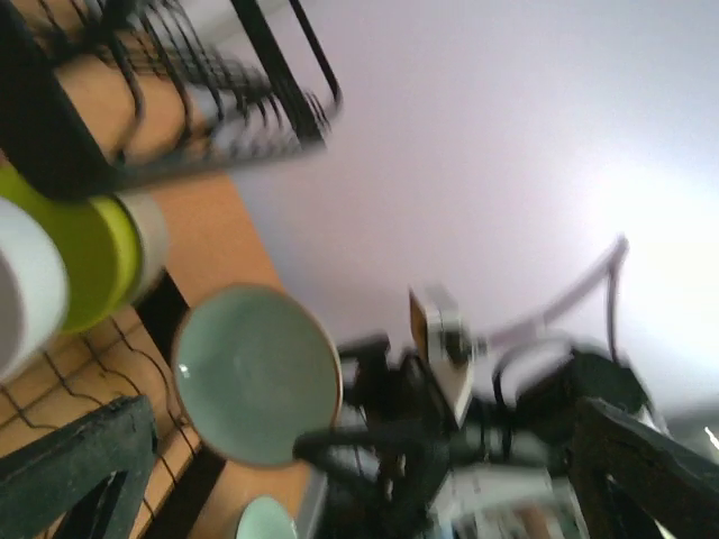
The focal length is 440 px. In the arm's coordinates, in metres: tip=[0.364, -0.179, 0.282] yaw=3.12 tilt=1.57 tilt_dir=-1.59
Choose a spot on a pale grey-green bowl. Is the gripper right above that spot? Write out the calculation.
Pale grey-green bowl: at (255, 364)
Going straight down, the gripper lands: left of the picture
Offset right in the picture ≈ 0.078 m
Offset up in the picture ≈ 0.184 m
Picture right, in the arm's axes = (cos(yaw), sin(yaw)) = (cos(3.12), sin(3.12)) = (-1.000, 0.022)
Picture up, in the arm's axes = (-sin(yaw), cos(yaw)) = (-0.022, -1.000)
Move = offset right · picture right + offset up · picture up = 0.078 · (-1.000, 0.022) + 0.184 · (-0.022, -1.000) = (-0.082, -0.182) m
Target = tip + move = (0.364, -0.179) + (-0.082, -0.182) = (0.282, -0.361) m
Length of the move = √((-0.082)² + (-0.182)²) = 0.200 m
Lined up (within 0.02 m)? 0.200 ≥ 0.02, so no
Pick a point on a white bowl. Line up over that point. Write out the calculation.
White bowl: at (34, 277)
Going straight down, the gripper lands: left of the picture
Offset right in the picture ≈ -0.053 m (measured in the arm's xy plane; from this camera angle, the point appears right of the landing spot)
Offset up in the picture ≈ 0.128 m
Picture right, in the arm's axes = (cos(yaw), sin(yaw)) = (cos(3.12), sin(3.12)) = (-1.000, 0.022)
Picture up, in the arm's axes = (-sin(yaw), cos(yaw)) = (-0.022, -1.000)
Move = offset right · picture right + offset up · picture up = -0.053 · (-1.000, 0.022) + 0.128 · (-0.022, -1.000) = (0.050, -0.129) m
Target = tip + move = (0.364, -0.179) + (0.050, -0.129) = (0.414, -0.308) m
Length of the move = √(0.050² + (-0.129)²) = 0.138 m
Lined up before moving (within 0.02 m)? 0.138 ≥ 0.02, so no
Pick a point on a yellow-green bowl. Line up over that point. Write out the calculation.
Yellow-green bowl: at (93, 235)
Going straight down, the gripper lands: left of the picture
Offset right in the picture ≈ -0.054 m (measured in the arm's xy plane; from this camera angle, the point appears right of the landing spot)
Offset up in the picture ≈ 0.191 m
Picture right, in the arm's axes = (cos(yaw), sin(yaw)) = (cos(3.12), sin(3.12)) = (-1.000, 0.022)
Picture up, in the arm's axes = (-sin(yaw), cos(yaw)) = (-0.022, -1.000)
Move = offset right · picture right + offset up · picture up = -0.054 · (-1.000, 0.022) + 0.191 · (-0.022, -1.000) = (0.050, -0.192) m
Target = tip + move = (0.364, -0.179) + (0.050, -0.192) = (0.414, -0.371) m
Length of the move = √(0.050² + (-0.192)²) = 0.198 m
Lined up before moving (within 0.02 m)? 0.198 ≥ 0.02, so no
